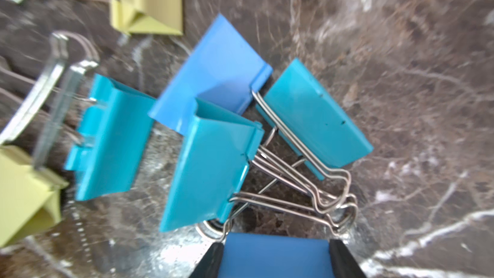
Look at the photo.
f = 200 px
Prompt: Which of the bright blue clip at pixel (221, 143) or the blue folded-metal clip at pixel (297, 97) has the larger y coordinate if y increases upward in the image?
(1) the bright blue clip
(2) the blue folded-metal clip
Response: 2

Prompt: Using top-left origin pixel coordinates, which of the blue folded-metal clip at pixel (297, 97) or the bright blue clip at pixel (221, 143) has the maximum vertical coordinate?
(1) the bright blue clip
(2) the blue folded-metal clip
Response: 1

